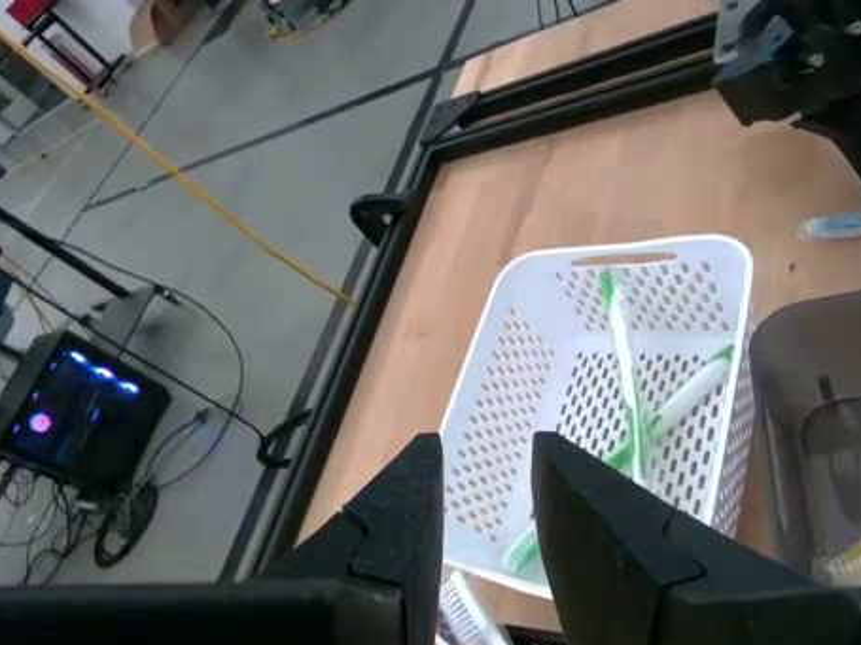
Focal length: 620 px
Q: In the direction the fingers point, how far is the white basket at <540, 369> ahead of the jaws?
A: 283 millimeters
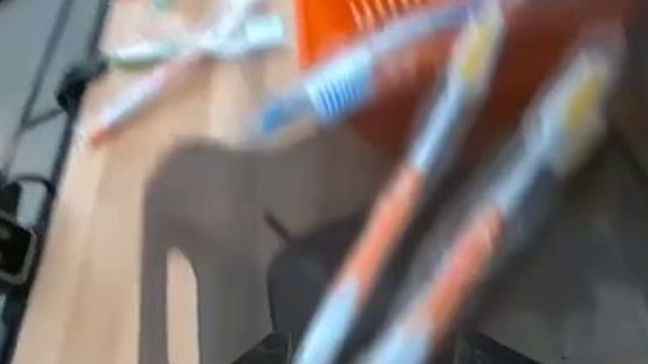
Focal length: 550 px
Q: In the direction the fingers point, how far is the toothbrush at <563, 128> ahead of the jaws?
A: 107 millimeters
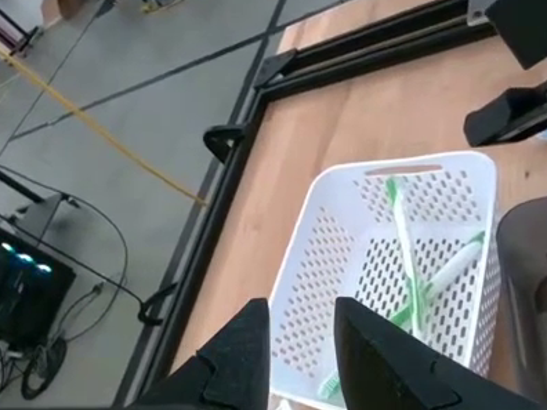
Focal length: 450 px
Q: In the direction the fingers point, how far is the white basket at <343, 262> ahead of the jaws?
A: 279 millimeters
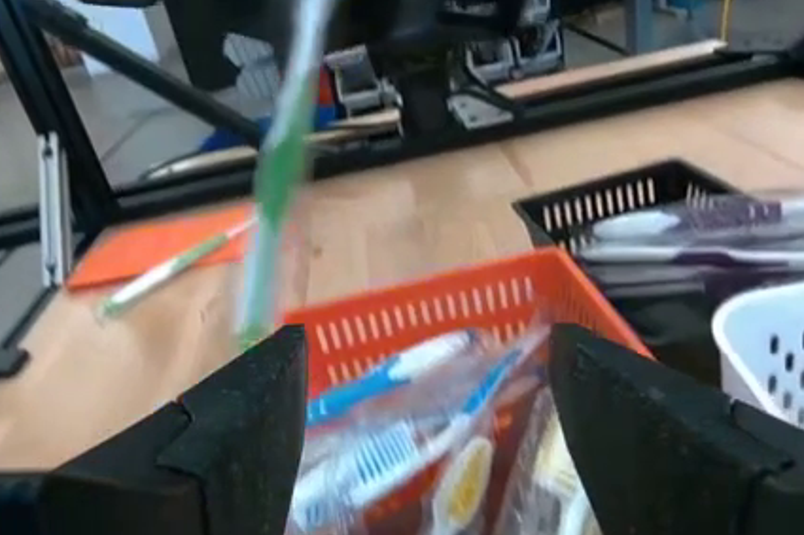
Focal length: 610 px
Q: In the direction the fingers point, how far is the orange basket at <489, 297> ahead of the jaws?
A: 195 millimeters
